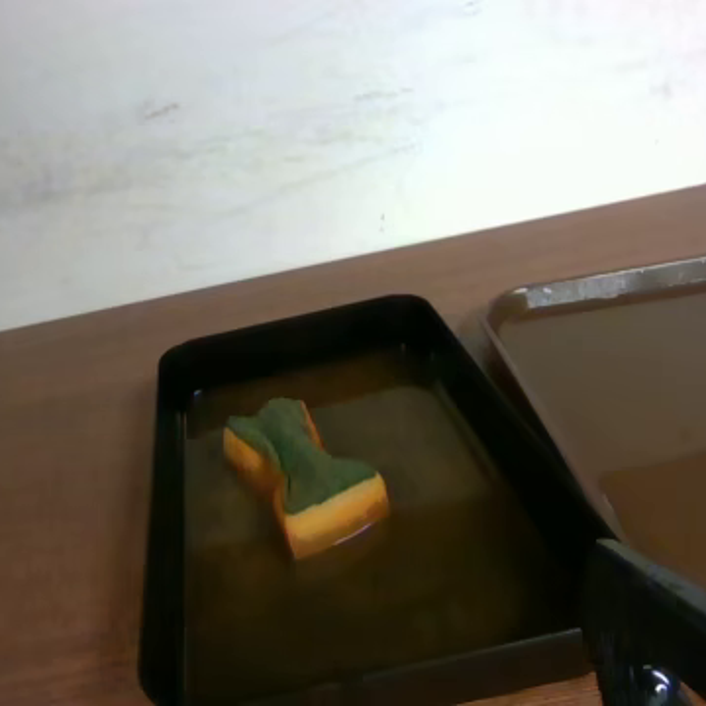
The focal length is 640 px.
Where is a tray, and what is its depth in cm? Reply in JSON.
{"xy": [422, 616], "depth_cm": 27.4}
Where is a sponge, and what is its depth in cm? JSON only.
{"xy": [322, 489], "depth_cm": 31.8}
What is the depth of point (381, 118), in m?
0.556
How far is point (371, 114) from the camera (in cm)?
55.4
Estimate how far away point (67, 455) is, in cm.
42.8
